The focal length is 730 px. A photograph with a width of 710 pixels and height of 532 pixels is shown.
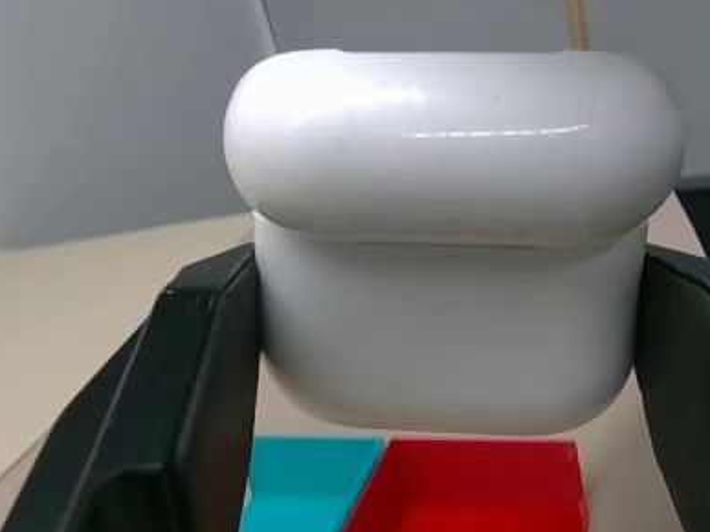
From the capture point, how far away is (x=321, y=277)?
0.09m

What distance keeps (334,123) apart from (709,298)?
0.143ft

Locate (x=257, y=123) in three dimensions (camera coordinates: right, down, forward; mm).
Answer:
(-10, -15, 76)

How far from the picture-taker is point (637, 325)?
9.2 centimetres

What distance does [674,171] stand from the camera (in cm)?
7.5

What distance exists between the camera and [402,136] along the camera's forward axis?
0.242ft

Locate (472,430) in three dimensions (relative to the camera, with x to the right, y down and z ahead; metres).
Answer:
(0.015, 0.021, 0.095)

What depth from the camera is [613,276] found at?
0.09 meters

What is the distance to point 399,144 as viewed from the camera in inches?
2.91

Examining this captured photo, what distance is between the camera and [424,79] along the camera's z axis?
7.5cm

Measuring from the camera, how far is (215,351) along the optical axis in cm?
7.5

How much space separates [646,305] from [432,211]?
34 mm

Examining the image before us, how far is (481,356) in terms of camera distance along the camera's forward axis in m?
0.09

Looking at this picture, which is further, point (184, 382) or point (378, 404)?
point (378, 404)

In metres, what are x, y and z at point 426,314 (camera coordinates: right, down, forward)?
(0.009, 0.006, 0.088)

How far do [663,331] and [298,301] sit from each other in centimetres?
4.4

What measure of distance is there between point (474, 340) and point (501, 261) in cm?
1.1

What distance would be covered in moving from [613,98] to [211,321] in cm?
4.8

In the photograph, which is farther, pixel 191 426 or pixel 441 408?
pixel 441 408
